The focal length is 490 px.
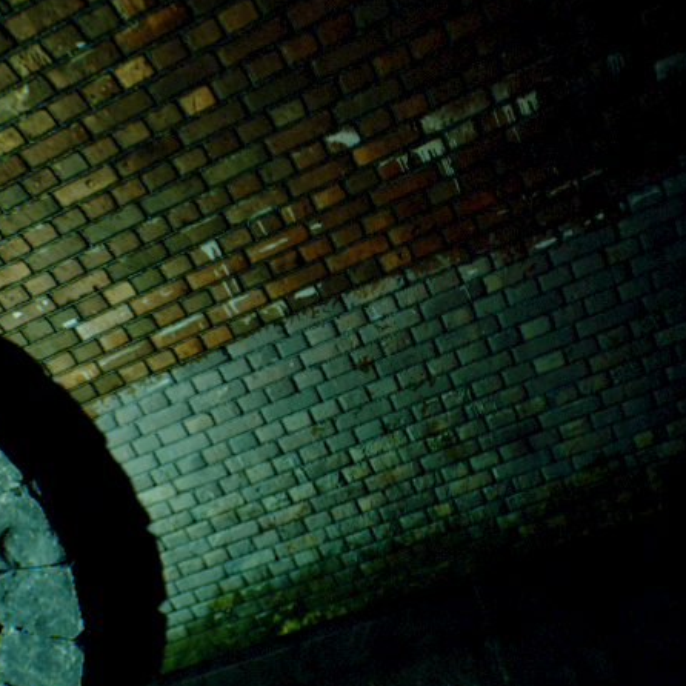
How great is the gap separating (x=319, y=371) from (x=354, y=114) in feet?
3.87

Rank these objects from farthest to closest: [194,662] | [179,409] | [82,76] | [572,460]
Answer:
[194,662]
[179,409]
[572,460]
[82,76]

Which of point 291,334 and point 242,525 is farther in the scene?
point 242,525

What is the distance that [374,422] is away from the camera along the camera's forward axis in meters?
2.48

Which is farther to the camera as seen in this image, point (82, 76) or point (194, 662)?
point (194, 662)

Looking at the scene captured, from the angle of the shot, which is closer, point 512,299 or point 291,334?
point 512,299

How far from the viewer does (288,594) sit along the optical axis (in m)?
2.87

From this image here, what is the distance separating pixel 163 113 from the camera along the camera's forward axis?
2056 mm

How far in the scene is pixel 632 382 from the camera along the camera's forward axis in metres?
2.21

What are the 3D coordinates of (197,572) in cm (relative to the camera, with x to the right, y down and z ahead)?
(-78, 126, 292)

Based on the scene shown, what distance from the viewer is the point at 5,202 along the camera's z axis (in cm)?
229

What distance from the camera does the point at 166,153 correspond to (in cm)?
214

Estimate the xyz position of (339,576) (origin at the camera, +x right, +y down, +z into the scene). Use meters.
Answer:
(0.00, 1.26, 2.79)

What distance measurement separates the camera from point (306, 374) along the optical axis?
2.45 meters

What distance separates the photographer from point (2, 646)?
286 cm

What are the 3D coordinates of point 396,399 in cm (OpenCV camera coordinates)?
(27, 27, 242)

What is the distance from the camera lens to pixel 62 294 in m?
2.48

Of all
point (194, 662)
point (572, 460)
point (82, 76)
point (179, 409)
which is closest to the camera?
point (82, 76)

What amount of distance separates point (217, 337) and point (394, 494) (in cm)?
120

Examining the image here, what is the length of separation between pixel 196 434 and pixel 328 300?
1001 mm

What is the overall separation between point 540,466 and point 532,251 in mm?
1085

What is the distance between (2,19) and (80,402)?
168 cm

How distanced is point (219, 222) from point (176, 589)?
2.09 metres
